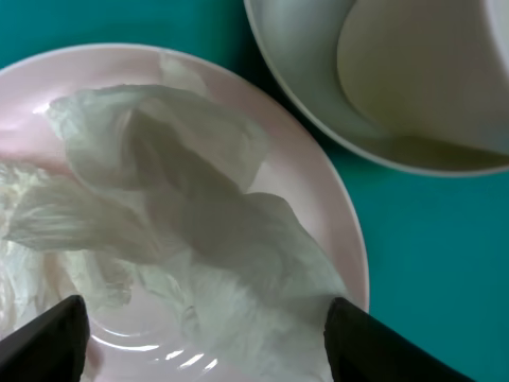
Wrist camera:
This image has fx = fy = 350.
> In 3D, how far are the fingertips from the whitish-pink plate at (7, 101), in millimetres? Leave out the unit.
107
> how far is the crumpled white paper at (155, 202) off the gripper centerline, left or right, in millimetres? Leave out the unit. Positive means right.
-19
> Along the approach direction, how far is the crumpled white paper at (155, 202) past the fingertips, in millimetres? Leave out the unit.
44
